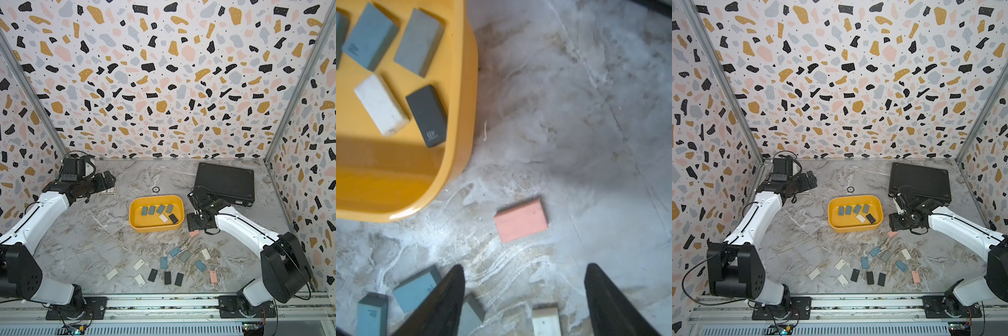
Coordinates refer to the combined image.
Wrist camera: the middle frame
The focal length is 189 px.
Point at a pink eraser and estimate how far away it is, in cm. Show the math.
Position in the image: (520, 220)
Opposite edges: (496, 228), (544, 211)
Apparent span = √((544 - 496)² + (228 - 211)²) = 51 px
Physical span ≈ 4.5 cm
Distance from the camera = focal length · physical span / apparent span = 189 · 4.5 / 51 = 16.7 cm
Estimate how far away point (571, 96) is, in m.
0.165
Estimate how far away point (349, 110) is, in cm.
17.7
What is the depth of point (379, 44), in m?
0.159
